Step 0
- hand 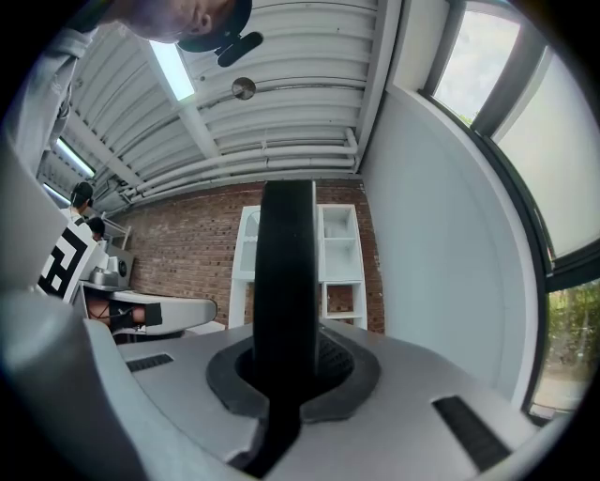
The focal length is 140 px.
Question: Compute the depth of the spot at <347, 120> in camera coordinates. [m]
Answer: Roughly 1.36 meters.

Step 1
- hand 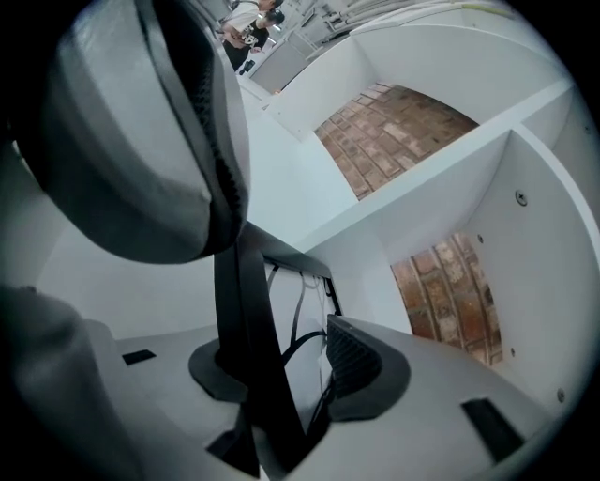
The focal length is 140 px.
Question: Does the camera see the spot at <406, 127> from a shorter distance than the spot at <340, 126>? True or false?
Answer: True.

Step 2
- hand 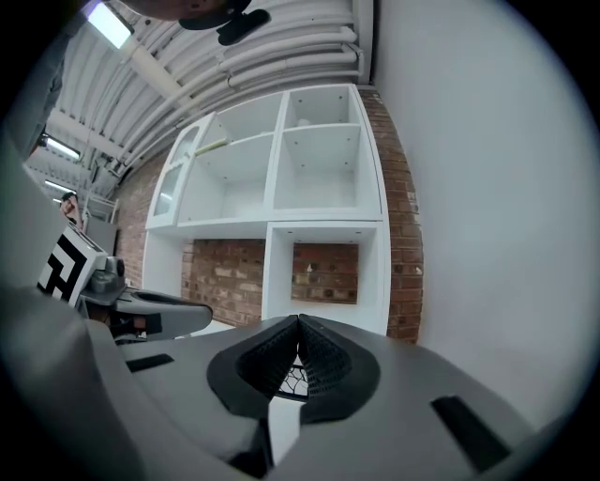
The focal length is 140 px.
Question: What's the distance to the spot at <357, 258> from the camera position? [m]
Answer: Roughly 0.61 meters.

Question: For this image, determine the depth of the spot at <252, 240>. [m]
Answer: Roughly 0.74 meters.

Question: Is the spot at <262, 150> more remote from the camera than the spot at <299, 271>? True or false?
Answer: False.

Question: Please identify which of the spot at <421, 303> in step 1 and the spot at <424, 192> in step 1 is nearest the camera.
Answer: The spot at <424, 192> in step 1.

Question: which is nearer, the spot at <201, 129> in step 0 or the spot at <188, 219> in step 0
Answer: The spot at <201, 129> in step 0.

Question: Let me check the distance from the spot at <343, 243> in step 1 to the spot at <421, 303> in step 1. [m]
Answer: Roughly 0.30 meters.

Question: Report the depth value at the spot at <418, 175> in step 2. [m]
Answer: Roughly 0.56 meters.

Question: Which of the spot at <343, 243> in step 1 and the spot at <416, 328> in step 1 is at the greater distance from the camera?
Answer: The spot at <416, 328> in step 1.

